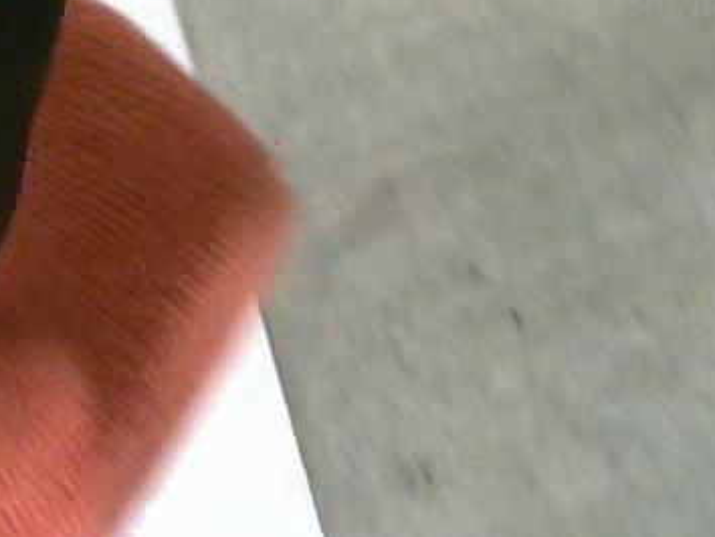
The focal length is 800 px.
[request] Distance of the surface at (299, 9) from the lens?
[reply] 615mm
[request] Straight-line distance, the surface at (699, 449) to the surface at (709, 25)?
[reply] 283mm
[request] what is distance of the surface at (249, 87) to the camera
[reply] 612mm
[request] Is the surface at (703, 57) nearer than 700mm to the camera or not? Yes or no?
[reply] yes
[request] Please report the distance between the lens and the surface at (709, 25).
[reply] 525mm
[request] How far does the surface at (477, 47) lie from the point of view of this shot?
[reply] 568mm
